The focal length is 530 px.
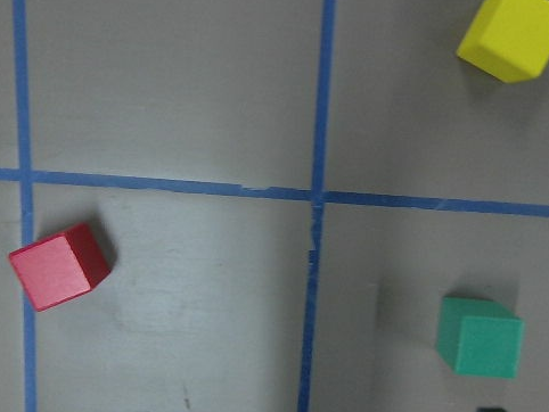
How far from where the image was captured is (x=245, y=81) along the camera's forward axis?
424 millimetres

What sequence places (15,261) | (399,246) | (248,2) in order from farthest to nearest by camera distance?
(399,246) > (248,2) > (15,261)

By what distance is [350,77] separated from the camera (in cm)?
42.6

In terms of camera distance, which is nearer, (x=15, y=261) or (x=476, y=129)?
(x=15, y=261)

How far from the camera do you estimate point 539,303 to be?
17.97 inches

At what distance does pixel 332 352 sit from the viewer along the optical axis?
0.46m

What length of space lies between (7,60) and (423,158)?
1.114 ft

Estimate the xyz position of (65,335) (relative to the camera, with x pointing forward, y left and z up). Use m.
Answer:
(0.449, 0.180, -0.112)

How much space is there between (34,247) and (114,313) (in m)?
0.09

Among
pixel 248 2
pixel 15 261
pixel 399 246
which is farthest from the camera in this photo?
pixel 399 246

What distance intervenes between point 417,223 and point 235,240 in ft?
0.50

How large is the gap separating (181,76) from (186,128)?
40 mm

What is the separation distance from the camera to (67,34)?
1.363 feet

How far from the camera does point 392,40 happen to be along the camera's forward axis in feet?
1.39

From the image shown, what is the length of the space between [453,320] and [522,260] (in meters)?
0.09

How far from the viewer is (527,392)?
1.534 ft

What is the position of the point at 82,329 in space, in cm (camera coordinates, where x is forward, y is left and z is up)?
(44.9, 16.5, -10.6)

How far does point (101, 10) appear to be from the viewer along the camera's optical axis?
0.41 m

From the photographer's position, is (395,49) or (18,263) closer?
(18,263)

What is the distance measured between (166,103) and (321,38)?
0.13 m

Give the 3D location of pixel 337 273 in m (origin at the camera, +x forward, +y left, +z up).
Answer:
(0.447, -0.054, -0.058)

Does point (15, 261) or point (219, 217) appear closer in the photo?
point (15, 261)

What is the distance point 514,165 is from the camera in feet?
1.44
